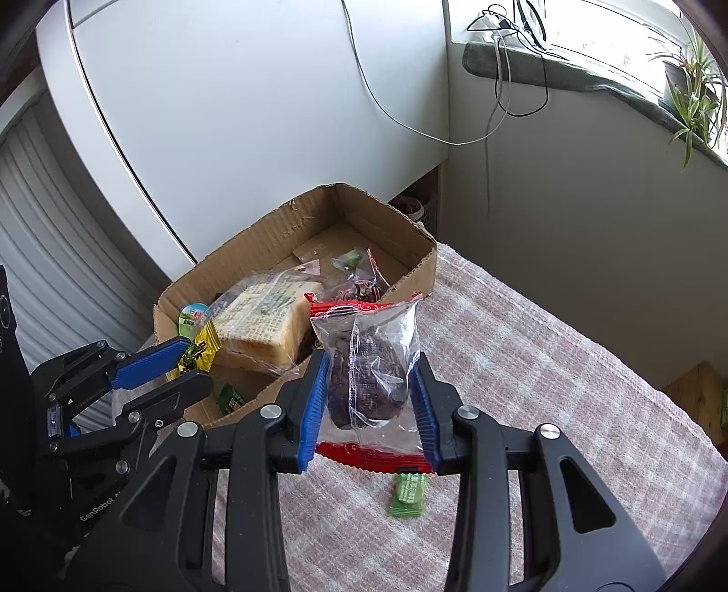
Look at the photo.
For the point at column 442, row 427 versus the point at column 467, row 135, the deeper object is the point at column 467, row 135.
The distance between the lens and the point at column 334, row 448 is 102 mm.
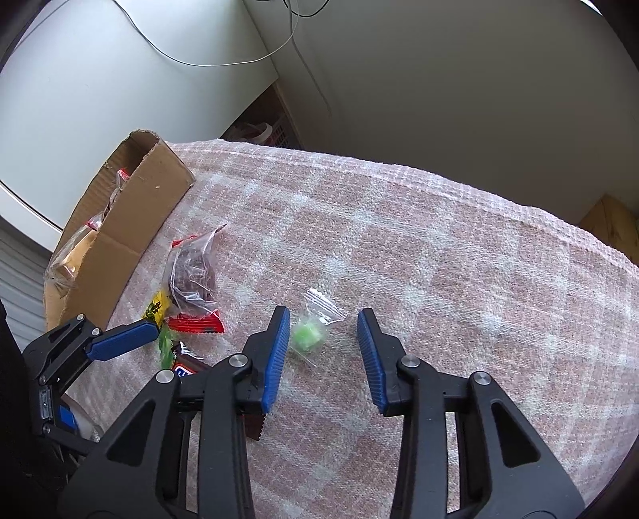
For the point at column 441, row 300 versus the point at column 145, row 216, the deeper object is the point at column 145, row 216.
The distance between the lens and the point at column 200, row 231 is 190 mm.
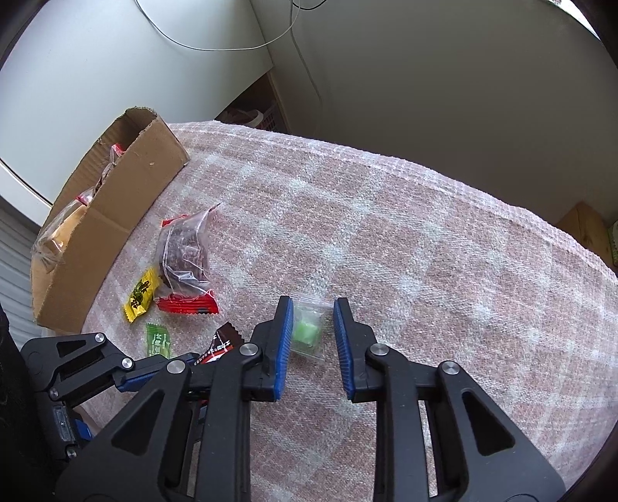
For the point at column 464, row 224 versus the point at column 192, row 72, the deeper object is the point at column 192, row 72.
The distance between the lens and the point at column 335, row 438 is 97 mm.
